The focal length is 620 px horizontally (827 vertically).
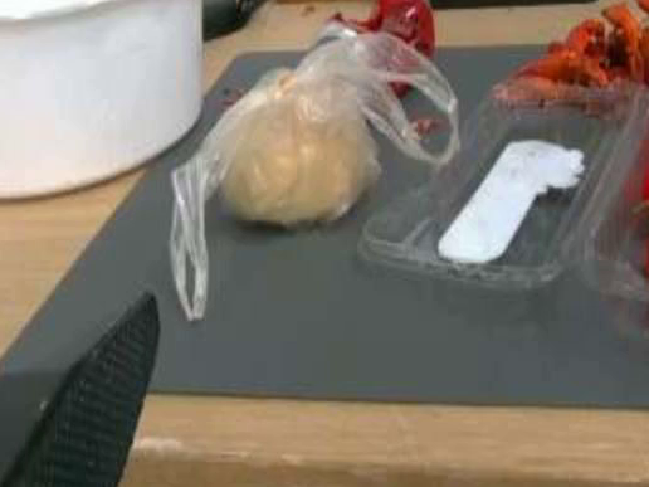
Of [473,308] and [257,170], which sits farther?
[257,170]

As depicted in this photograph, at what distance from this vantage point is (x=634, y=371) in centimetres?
23.0

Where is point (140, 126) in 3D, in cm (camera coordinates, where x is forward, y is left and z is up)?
(40.0, 11.7, 5.5)

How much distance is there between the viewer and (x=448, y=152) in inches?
11.39

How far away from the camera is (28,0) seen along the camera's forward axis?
1.667 ft

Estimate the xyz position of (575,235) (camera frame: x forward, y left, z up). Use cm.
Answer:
(26.1, -10.7, 0.2)

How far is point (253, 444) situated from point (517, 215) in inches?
6.63

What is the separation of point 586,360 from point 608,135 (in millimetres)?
165

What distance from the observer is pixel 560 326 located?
25.3 centimetres

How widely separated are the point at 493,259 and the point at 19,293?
0.23 metres

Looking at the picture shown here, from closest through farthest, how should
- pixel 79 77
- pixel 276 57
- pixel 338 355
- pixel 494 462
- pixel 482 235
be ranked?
pixel 494 462 → pixel 338 355 → pixel 482 235 → pixel 79 77 → pixel 276 57

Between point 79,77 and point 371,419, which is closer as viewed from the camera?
point 371,419

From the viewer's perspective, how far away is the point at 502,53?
54.1cm

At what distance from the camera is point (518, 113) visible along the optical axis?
16.30 inches

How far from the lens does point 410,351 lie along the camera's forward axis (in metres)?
0.25

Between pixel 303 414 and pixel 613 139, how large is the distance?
236 mm

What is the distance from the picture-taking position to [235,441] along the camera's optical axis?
0.734ft

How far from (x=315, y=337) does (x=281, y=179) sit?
7.6cm

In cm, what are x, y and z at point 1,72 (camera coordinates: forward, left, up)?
(34.5, 17.6, 7.0)

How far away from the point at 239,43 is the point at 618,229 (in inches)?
17.90

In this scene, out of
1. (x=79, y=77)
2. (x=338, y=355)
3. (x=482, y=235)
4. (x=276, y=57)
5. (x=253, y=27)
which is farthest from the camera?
(x=253, y=27)

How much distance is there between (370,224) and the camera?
12.36 inches

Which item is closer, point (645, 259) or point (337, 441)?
point (337, 441)
